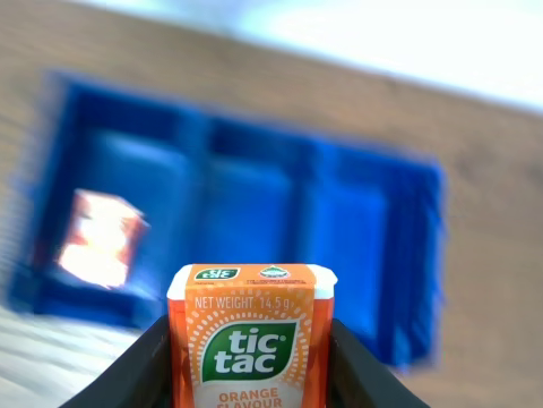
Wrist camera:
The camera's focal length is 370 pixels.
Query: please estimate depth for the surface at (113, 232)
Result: Roughly 26.4 cm
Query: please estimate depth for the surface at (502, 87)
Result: Roughly 43.5 cm
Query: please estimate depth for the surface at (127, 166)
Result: Roughly 31.3 cm
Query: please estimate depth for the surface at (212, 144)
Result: Roughly 31.4 cm
